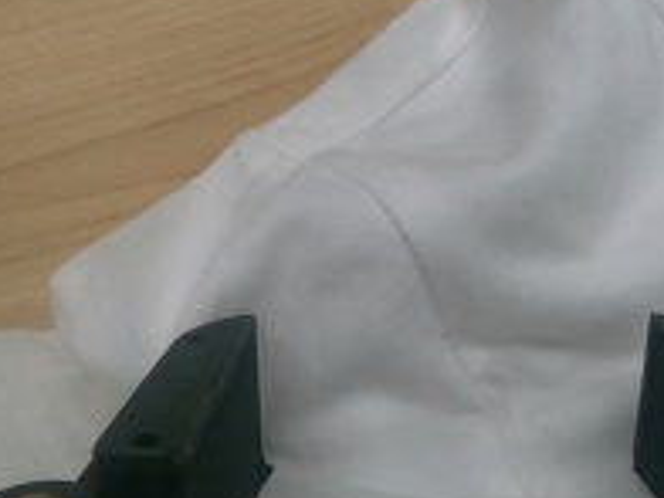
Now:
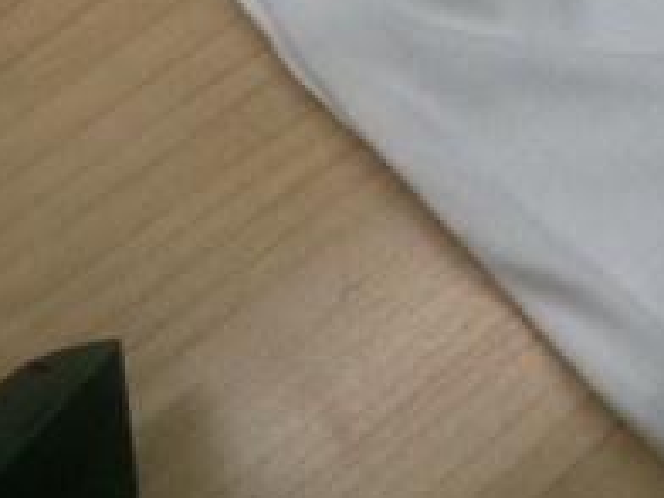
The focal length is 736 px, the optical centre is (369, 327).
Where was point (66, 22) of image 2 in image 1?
out of view
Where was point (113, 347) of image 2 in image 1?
on the gripper
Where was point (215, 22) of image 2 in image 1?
out of view
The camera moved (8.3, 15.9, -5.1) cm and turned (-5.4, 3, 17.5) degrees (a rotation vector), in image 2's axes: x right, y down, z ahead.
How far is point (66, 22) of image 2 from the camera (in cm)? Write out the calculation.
Same point in image 1: out of view, so can't triangulate
Depth ≈ 13.0 cm
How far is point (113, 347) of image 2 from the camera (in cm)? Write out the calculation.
Same point in image 1: it moves with the camera, so can't triangulate
Depth ≈ 8.6 cm
